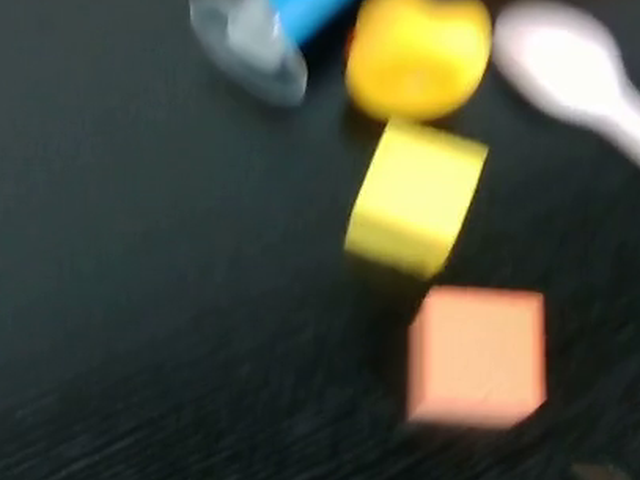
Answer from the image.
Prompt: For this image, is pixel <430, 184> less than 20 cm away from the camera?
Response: no

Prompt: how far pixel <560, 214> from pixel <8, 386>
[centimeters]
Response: 20.5 cm

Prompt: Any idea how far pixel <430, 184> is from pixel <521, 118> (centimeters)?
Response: 6.8 cm

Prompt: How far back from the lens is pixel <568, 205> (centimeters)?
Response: 35.1 cm

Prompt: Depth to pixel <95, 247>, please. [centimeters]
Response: 34.1 cm

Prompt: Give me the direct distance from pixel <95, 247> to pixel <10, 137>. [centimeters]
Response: 5.6 cm

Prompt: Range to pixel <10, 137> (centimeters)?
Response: 35.5 cm

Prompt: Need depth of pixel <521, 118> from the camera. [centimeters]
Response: 36.2 cm

